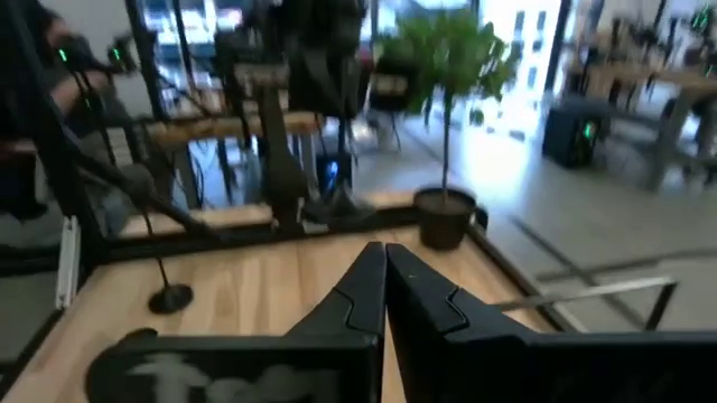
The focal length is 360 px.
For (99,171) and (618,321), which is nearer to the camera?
(99,171)

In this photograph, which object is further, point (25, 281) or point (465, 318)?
point (25, 281)

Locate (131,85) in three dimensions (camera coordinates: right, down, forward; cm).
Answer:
(-116.0, -58.3, 185.3)

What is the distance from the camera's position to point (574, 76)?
12.291 ft

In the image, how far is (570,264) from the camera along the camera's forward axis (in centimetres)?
202.4

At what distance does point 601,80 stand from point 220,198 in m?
3.617

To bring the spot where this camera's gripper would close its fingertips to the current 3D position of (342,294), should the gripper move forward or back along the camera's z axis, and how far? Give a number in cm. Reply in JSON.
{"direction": "back", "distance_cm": 3.7}

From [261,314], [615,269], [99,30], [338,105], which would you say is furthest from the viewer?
[99,30]

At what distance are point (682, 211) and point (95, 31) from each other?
4.144m

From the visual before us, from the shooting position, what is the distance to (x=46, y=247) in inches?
27.72

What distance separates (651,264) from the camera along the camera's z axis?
2.002 m

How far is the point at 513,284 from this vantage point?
2.007ft

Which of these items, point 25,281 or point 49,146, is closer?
point 49,146

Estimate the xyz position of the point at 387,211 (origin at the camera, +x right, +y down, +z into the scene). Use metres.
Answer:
(0.069, 0.028, 0.825)

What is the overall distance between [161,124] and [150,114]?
17.6cm

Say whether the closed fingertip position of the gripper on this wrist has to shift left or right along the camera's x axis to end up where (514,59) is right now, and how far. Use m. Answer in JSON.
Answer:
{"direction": "right", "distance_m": 0.238}

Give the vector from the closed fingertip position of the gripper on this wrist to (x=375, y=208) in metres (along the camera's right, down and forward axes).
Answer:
(0.033, 0.005, 0.722)

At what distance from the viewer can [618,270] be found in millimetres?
1961

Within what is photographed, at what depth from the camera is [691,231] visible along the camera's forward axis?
2.289 m

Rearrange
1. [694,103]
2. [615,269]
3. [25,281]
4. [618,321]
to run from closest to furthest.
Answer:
[25,281] → [618,321] → [615,269] → [694,103]

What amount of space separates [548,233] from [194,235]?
2.229 m

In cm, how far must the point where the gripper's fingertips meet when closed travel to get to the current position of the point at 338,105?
22.4

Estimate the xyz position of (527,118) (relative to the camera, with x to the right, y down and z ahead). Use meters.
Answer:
(2.055, -0.971, 4.351)

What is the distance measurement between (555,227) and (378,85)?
2.407 m

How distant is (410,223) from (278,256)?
0.291 metres

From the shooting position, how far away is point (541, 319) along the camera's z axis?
0.540 m

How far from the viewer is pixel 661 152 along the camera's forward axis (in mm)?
2823
